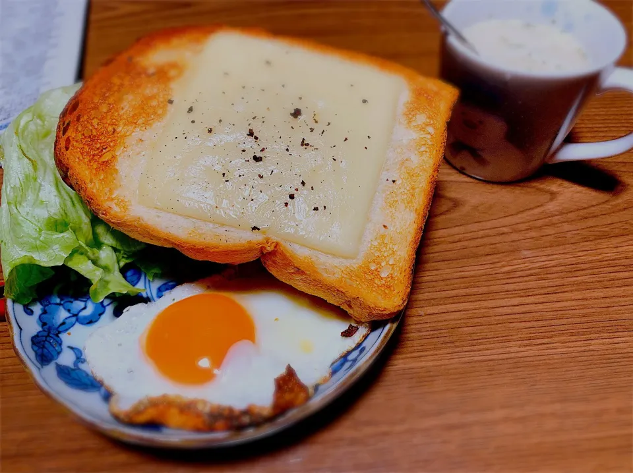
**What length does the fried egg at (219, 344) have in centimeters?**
Roughly 9.8 centimeters

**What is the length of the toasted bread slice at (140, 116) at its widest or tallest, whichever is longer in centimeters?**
Roughly 13.7 centimeters

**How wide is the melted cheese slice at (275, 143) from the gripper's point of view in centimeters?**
Roughly 8.4 centimeters

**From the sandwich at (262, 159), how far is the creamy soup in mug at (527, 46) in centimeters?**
Roughly 12.0 centimeters

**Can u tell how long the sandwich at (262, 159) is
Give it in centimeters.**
Roughly 13.7 centimeters

